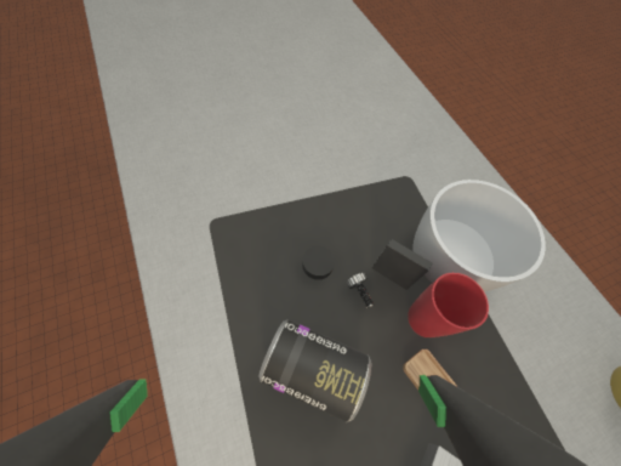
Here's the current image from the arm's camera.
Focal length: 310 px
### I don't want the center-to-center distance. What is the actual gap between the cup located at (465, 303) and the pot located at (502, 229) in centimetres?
1.2

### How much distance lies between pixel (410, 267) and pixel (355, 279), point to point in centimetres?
7.3

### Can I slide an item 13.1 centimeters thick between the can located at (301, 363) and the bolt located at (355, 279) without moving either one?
no

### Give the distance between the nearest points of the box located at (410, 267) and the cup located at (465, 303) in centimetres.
1.4

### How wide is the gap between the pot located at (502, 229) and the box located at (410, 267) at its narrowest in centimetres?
1.8

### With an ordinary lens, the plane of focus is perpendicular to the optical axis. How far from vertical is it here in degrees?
62

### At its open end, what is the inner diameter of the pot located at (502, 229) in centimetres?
13.9

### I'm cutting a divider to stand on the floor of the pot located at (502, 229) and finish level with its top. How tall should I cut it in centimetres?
8.7

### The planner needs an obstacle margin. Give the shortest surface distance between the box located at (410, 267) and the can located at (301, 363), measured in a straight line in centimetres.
11.8

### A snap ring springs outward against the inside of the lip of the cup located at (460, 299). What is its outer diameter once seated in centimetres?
6.0

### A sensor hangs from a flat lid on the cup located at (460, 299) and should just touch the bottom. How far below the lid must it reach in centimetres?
9.3

